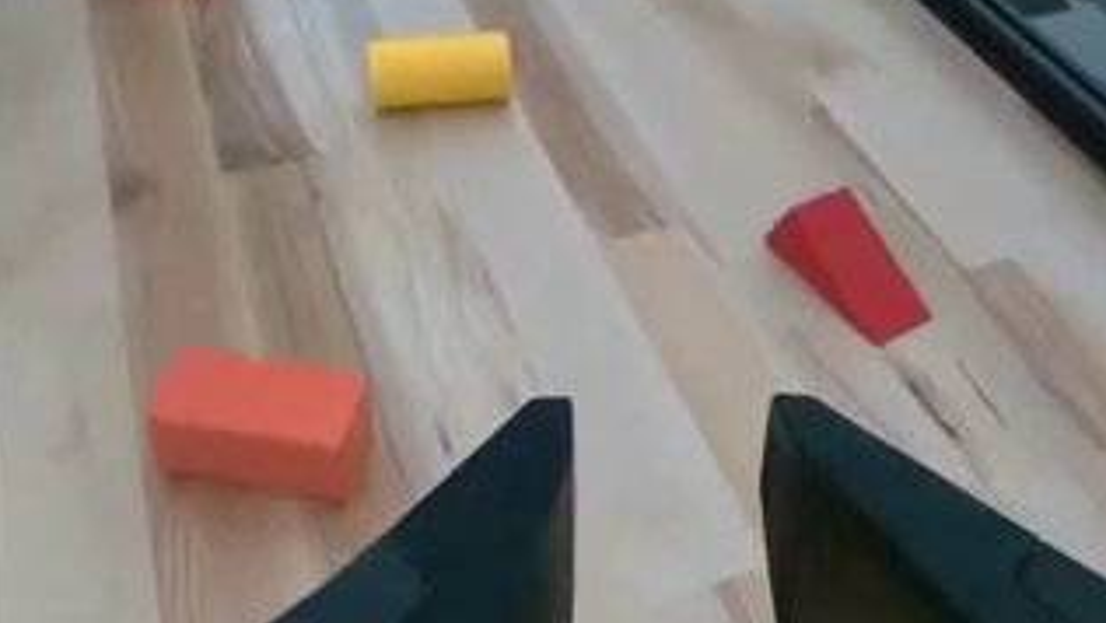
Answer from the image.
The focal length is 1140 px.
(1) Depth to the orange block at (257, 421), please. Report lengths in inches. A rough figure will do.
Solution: The orange block at (257, 421) is at a depth of 13 in.
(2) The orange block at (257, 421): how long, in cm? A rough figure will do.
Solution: Taking its longest dimension, the orange block at (257, 421) measures about 7 cm.
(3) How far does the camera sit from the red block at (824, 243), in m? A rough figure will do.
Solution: In camera coordinates, the red block at (824, 243) has a depth of 0.42 m.
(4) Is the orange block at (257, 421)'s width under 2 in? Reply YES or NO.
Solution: YES
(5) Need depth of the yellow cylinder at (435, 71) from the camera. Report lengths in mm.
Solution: The range from the camera to the yellow cylinder at (435, 71) is 486 mm.
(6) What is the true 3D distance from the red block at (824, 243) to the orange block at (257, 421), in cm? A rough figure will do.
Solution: The straight-line distance between the red block at (824, 243) and the orange block at (257, 421) is 21 cm.
